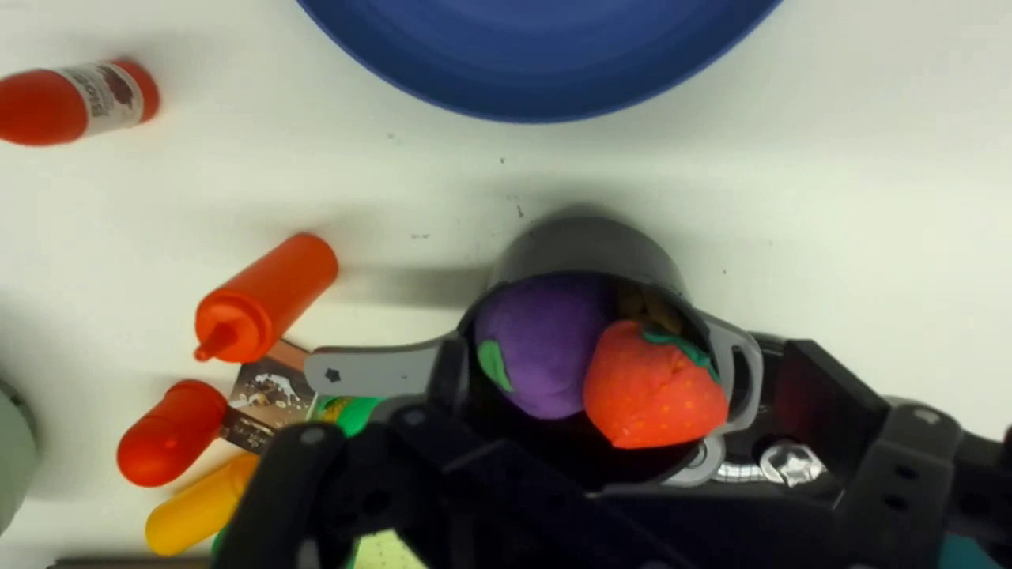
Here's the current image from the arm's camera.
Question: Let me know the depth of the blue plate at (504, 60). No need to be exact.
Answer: ~28 centimetres

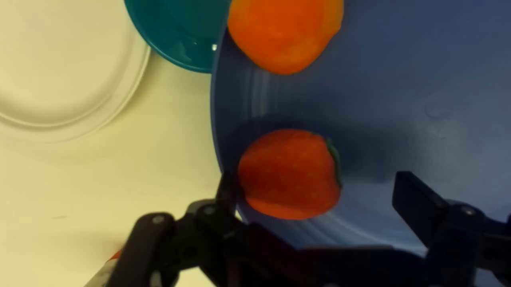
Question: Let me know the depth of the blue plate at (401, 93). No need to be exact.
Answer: ~17 centimetres

